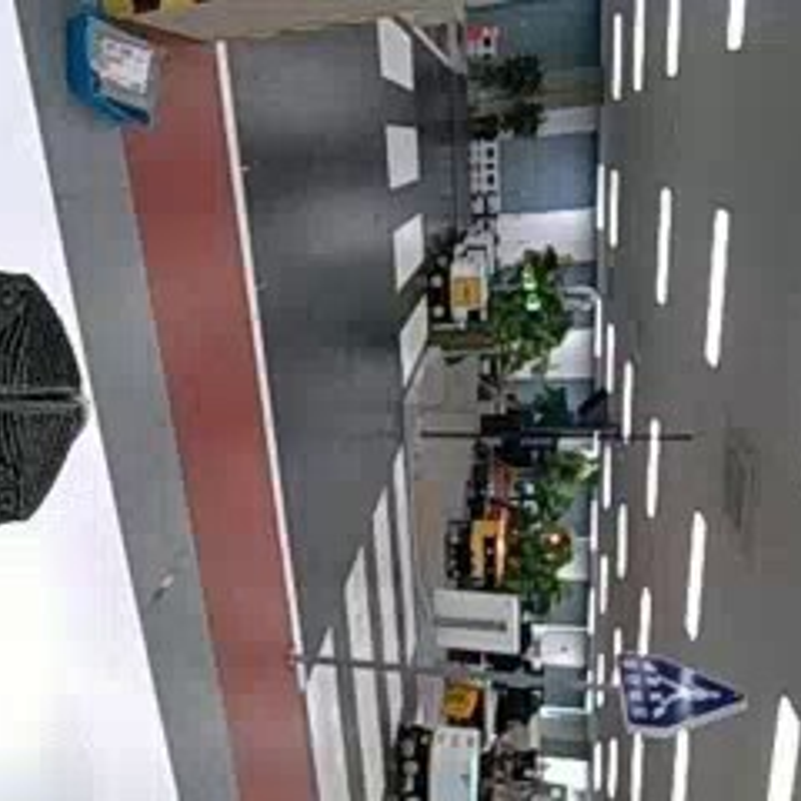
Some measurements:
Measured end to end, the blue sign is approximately 0.47 metres.
